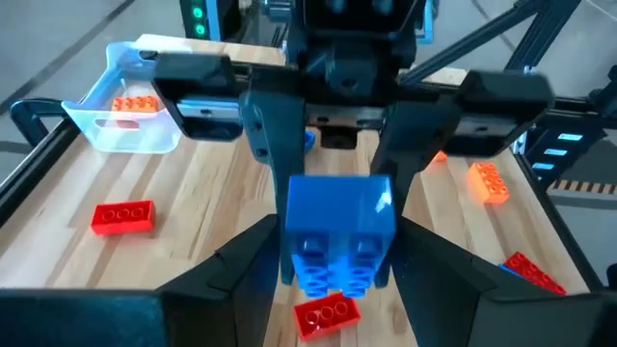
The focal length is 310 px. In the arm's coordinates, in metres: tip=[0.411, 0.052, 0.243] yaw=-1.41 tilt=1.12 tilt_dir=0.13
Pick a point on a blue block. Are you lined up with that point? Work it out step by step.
Blue block: at (336, 226)
Spot straight below the gripper: (339, 230)
Offset right in the picture: about -0.004 m
Offset up in the picture: about -0.013 m
Picture right, in the arm's axes = (cos(yaw), sin(yaw)) = (cos(-1.41), sin(-1.41)) = (0.160, -0.987)
Picture up, in the arm's axes = (-sin(yaw), cos(yaw)) = (0.987, 0.160)
Move = offset right * picture right + offset up * picture up = -0.004 * (0.160, -0.987) + (-0.013) * (0.987, 0.160) = (-0.013, 0.002) m
Goal = tip + move = (0.411, 0.052) + (-0.013, 0.002) = (0.398, 0.054) m
Length of the move = sqrt((-0.013)^2 + 0.002^2) = 0.013 m
Lined up (within 0.02 m)? 0.013 < 0.02, so yes
